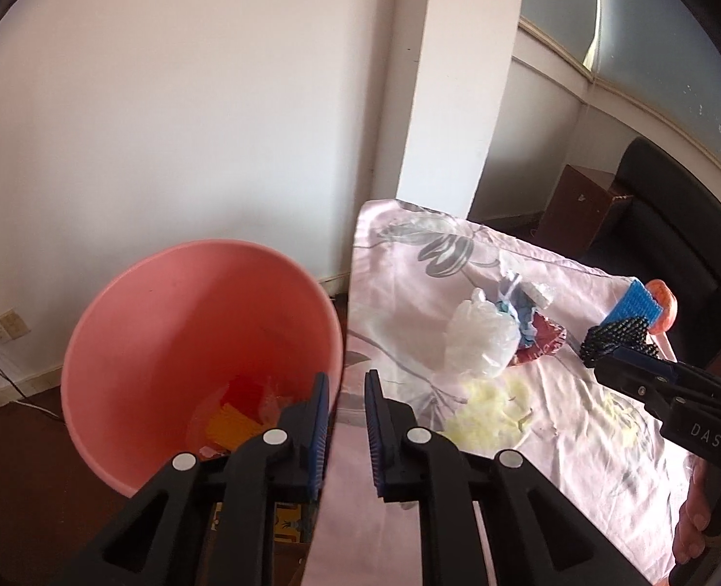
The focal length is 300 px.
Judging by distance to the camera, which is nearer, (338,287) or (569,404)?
(569,404)

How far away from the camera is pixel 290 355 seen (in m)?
0.309

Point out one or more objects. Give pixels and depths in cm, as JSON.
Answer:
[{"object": "pink plastic bin", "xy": [196, 326], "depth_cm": 29.0}]

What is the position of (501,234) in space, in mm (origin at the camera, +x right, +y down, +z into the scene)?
(189, -79, 365)

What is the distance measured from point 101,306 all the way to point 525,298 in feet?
1.281

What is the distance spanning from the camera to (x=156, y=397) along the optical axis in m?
0.258

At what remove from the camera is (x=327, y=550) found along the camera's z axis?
0.391 feet

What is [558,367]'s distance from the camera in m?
0.240

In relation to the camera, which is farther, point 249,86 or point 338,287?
point 338,287

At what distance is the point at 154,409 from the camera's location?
24.9 cm

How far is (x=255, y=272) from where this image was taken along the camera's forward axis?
10.20 inches

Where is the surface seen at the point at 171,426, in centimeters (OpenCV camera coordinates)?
(-22.4, 15.6, 27.7)

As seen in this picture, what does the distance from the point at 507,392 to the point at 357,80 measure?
0.606 m

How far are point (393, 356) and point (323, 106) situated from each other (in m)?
0.526

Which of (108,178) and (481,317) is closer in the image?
(481,317)

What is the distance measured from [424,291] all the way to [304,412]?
0.215 meters

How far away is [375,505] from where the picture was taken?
0.145 metres

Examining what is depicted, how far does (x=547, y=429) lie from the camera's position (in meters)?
0.194
